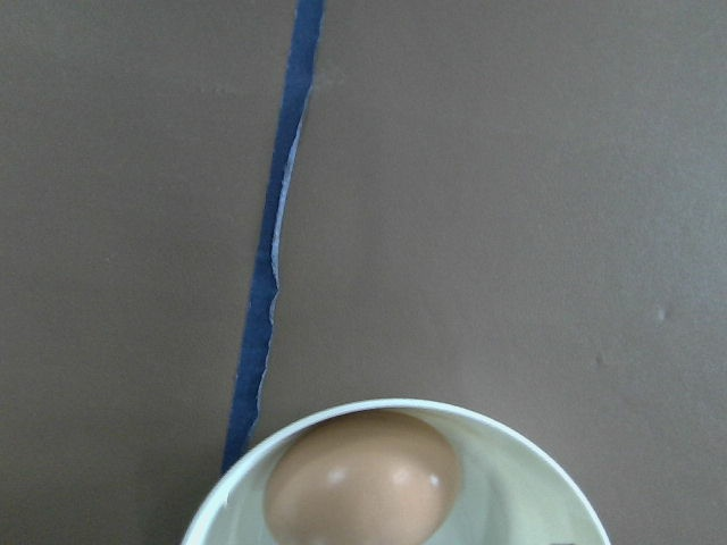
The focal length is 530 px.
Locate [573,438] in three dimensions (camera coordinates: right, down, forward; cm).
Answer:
(7.6, 6.0, 19.2)

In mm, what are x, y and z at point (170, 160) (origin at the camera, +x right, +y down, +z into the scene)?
(-70, -41, 190)

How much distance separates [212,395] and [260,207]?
0.07m

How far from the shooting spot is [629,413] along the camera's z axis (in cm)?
19.3

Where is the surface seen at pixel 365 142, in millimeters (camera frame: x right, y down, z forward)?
(1, -48, 192)

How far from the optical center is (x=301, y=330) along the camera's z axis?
191 mm

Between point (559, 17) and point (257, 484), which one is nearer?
point (257, 484)

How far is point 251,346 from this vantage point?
0.19m

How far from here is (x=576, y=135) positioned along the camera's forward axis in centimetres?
19.4

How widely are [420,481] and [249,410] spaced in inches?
2.64

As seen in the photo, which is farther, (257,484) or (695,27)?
(695,27)

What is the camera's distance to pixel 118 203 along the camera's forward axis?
19.0 cm

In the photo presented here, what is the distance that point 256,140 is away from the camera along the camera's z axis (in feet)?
0.63

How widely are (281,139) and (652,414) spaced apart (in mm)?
169

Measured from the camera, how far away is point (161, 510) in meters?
0.19

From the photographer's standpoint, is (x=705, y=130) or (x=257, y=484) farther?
(x=705, y=130)

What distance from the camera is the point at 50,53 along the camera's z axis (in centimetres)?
19.0

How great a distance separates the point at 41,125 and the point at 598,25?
0.21 meters

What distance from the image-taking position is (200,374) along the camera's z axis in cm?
19.0

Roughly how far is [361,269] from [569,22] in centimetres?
11.9
